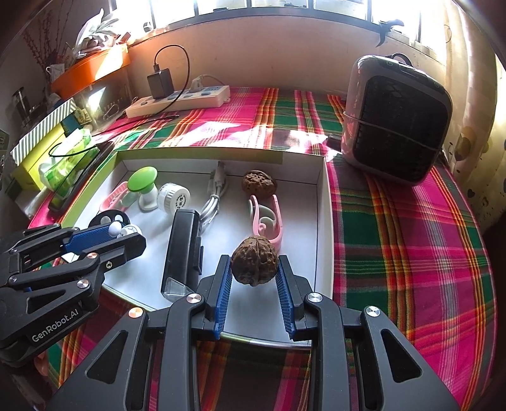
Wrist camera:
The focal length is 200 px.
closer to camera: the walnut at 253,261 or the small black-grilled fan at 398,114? The walnut
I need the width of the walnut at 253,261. 1.1in
